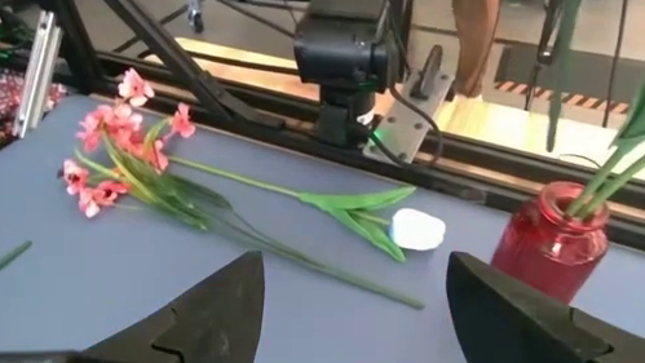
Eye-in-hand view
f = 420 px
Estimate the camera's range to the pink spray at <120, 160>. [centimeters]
I'd say 40.8 centimeters.

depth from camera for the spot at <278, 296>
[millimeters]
Close to 328 millimeters.

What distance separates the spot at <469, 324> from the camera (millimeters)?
Maybe 91 millimeters.

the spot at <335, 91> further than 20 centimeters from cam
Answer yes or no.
yes

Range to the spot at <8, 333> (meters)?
0.309 meters from the camera.

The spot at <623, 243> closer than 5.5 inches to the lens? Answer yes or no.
no

